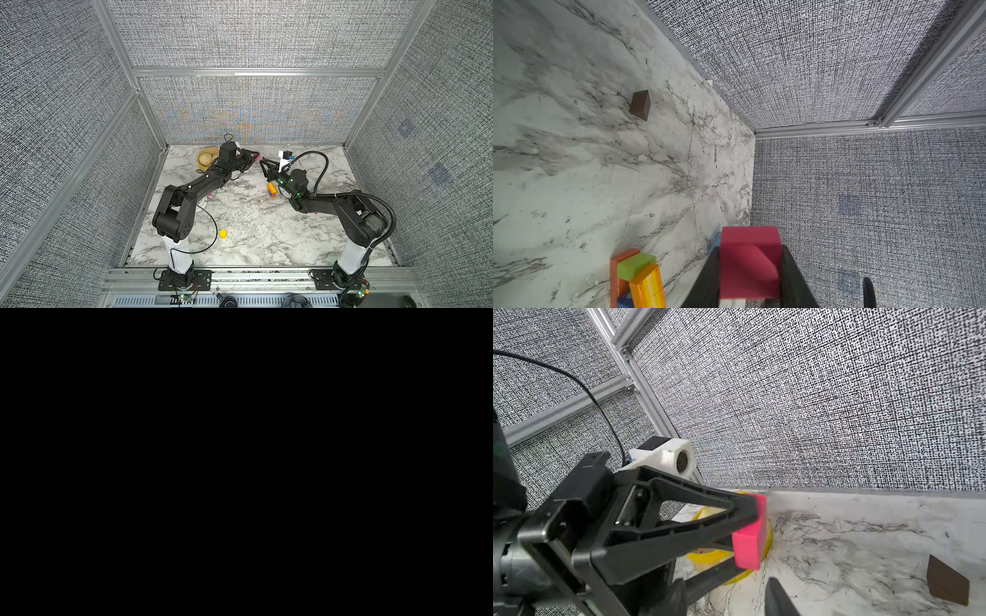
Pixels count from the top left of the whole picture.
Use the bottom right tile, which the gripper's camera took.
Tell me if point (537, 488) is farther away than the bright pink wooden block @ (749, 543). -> Yes.
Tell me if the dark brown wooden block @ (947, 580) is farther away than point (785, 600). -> Yes.
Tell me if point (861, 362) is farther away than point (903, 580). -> Yes.
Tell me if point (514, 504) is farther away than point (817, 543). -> No.
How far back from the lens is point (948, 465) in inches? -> 14.3 inches, roughly.
